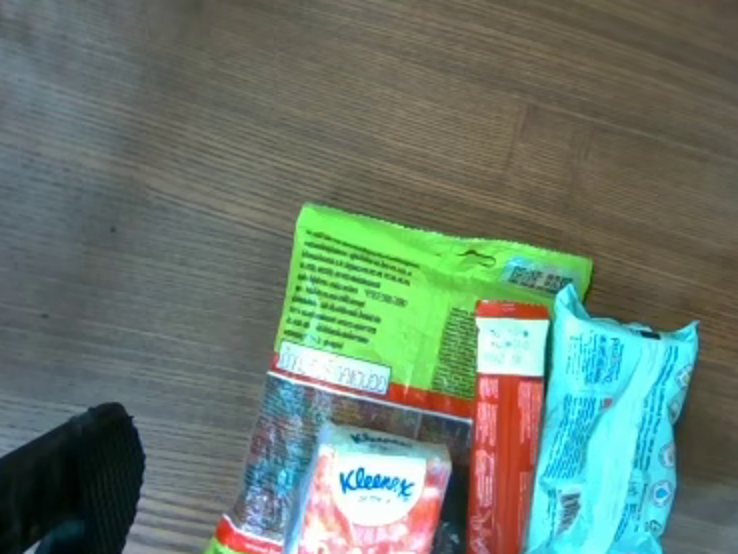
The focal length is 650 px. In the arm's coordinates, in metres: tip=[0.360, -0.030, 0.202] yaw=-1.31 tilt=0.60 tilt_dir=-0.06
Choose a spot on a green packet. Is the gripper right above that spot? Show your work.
Green packet: pixel (389, 281)
Going straight down, the gripper lands at: (369, 334)
Offset right in the picture: about 0.008 m
Offset up in the picture: about 0.023 m
Picture right, in the arm's axes = (cos(yaw), sin(yaw)) = (cos(-1.31), sin(-1.31)) = (0.258, -0.966)
Picture up, in the arm's axes = (-sin(yaw), cos(yaw)) = (0.966, 0.258)
Move = offset right * picture right + offset up * picture up = 0.008 * (0.258, -0.966) + 0.023 * (0.966, 0.258) = (0.024, -0.002) m
Target = tip + move = (0.360, -0.030) + (0.024, -0.002) = (0.384, -0.032) m
Distance to move = sqrt(0.024^2 + (-0.002)^2) = 0.024 m
Lined up (within 0.02 m)? 0.024 >= 0.02, so no
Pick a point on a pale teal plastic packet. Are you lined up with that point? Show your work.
Pale teal plastic packet: pixel (619, 365)
Going straight down, the gripper lands at: (369, 334)
Offset right in the picture: about 0.109 m
Offset up in the picture: about -0.014 m
Picture right, in the arm's axes = (cos(yaw), sin(yaw)) = (cos(-1.31), sin(-1.31)) = (0.258, -0.966)
Picture up, in the arm's axes = (-sin(yaw), cos(yaw)) = (0.966, 0.258)
Move = offset right * picture right + offset up * picture up = 0.109 * (0.258, -0.966) + (-0.014) * (0.966, 0.258) = (0.015, -0.109) m
Target = tip + move = (0.360, -0.030) + (0.015, -0.109) = (0.375, -0.139) m
Distance to move = sqrt(0.015^2 + (-0.109)^2) = 0.110 m
Lined up (within 0.02 m)? 0.110 >= 0.02, so no
